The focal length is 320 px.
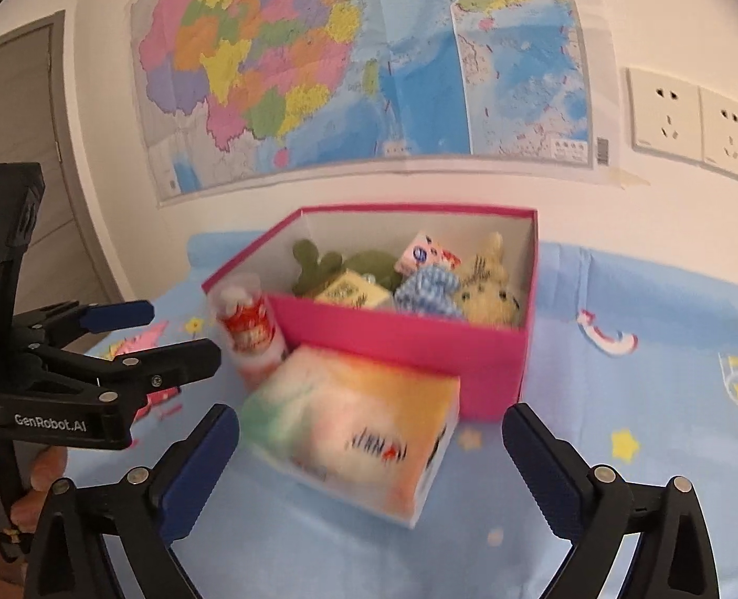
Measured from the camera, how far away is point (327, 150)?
39.8 centimetres

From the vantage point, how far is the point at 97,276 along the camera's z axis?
3.500ft

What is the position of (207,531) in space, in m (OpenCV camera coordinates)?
(-0.115, 0.161, 0.163)

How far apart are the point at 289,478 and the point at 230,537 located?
0.06 meters

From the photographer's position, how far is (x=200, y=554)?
146mm

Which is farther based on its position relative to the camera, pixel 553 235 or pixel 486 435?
pixel 553 235

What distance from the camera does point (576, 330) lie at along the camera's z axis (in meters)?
0.27

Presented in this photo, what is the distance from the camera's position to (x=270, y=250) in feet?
1.18

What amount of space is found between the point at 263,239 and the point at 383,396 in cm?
24.0

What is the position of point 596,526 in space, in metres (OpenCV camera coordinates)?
(0.046, 0.045, 0.041)

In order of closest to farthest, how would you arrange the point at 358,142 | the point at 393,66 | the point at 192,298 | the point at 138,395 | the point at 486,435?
the point at 138,395
the point at 486,435
the point at 393,66
the point at 358,142
the point at 192,298

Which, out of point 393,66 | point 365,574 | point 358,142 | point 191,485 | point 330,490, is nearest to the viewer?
point 191,485

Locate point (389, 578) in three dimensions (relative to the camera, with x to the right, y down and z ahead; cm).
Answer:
(1.1, 15.6, 13.1)

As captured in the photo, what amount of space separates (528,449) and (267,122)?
0.50m

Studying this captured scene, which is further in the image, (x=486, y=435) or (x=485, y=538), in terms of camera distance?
(x=486, y=435)

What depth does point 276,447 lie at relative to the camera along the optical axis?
0.570 ft

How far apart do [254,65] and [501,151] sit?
1.216 ft

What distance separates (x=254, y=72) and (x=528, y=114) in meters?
0.38

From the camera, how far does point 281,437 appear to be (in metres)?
0.17

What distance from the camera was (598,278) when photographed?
277 millimetres

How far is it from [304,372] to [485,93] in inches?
12.33

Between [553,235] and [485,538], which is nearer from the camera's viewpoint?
[485,538]

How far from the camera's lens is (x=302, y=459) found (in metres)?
0.16
